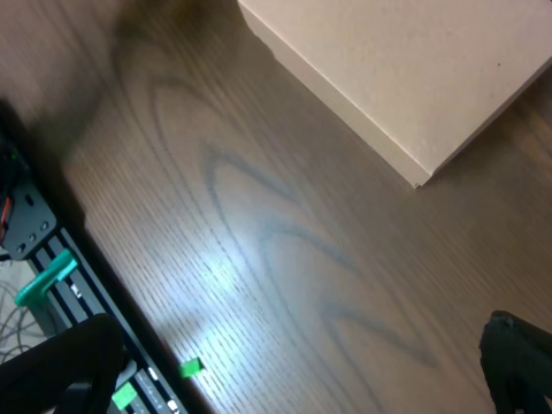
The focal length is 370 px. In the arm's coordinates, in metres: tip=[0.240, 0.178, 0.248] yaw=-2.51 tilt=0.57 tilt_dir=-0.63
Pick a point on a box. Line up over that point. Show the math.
Box: pixel (416, 64)
Where the gripper would land: (350, 273)
Gap right in the image ≈ 0.052 m
Gap up in the image ≈ 0.147 m
Image right, in the arm's axes = (cos(yaw), sin(yaw)) = (cos(-2.51), sin(-2.51)) = (-0.807, -0.590)
Image up, in the arm's axes = (-sin(yaw), cos(yaw)) = (0.590, -0.807)
Move = gap right × image right + gap up × image up = 0.052 × (-0.807, -0.590) + 0.147 × (0.590, -0.807) = (0.045, -0.149) m
New position = tip + move = (0.240, 0.178) + (0.045, -0.149) = (0.285, 0.029) m
Length of the move = √(0.045² + (-0.149)²) = 0.156 m
Lined up before the move (within 0.02 m)? 0.156 ≥ 0.02, so no
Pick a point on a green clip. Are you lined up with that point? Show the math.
Green clip: pixel (32, 293)
Where the gripper would land: (350, 273)
Gap right in the image ≈ -0.323 m
Gap up in the image ≈ -0.027 m
Image right, in the arm's axes = (cos(yaw), sin(yaw)) = (cos(-2.51), sin(-2.51)) = (-0.807, -0.590)
Image up, in the arm's axes = (-sin(yaw), cos(yaw)) = (0.590, -0.807)
Move = gap right × image right + gap up × image up = -0.323 × (-0.807, -0.590) + (-0.027) × (0.590, -0.807) = (0.245, 0.212) m
New position = tip + move = (0.240, 0.178) + (0.245, 0.212) = (0.485, 0.390) m
Length of the move = √(0.245² + 0.212²) = 0.324 m
Lined up (within 0.02 m)? 0.324 ≥ 0.02, so no
